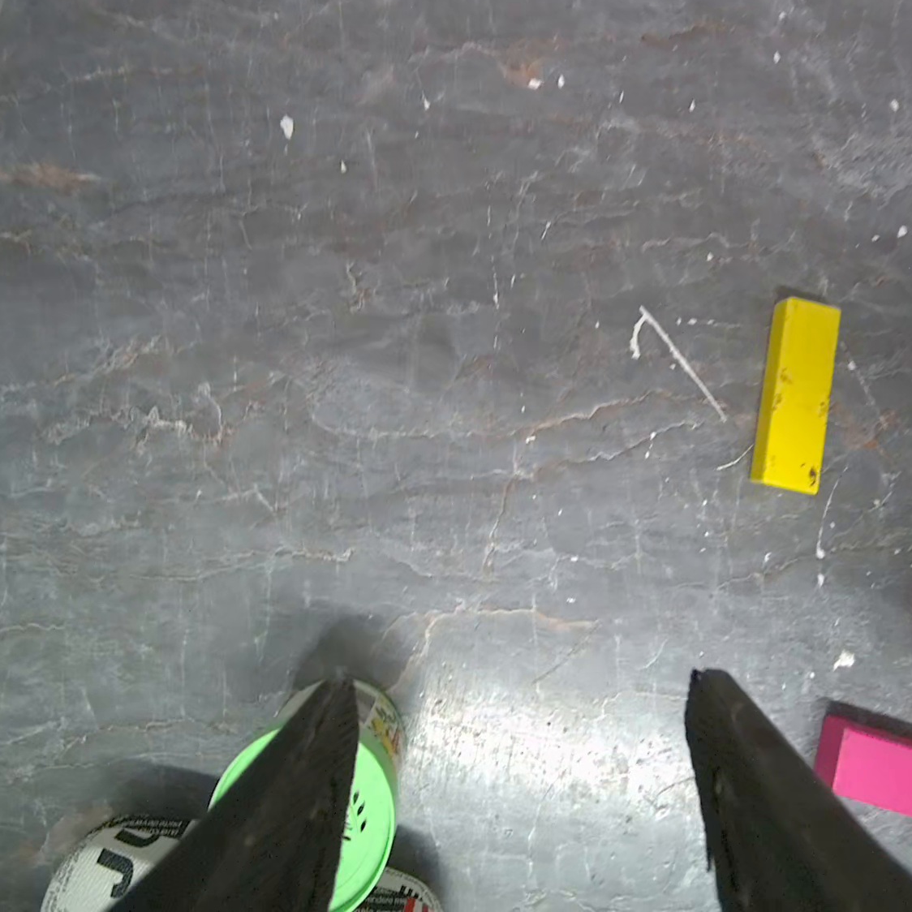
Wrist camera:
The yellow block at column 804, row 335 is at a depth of eleven inches.
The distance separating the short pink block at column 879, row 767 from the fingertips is ten inches.
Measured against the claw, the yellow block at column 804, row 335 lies right.
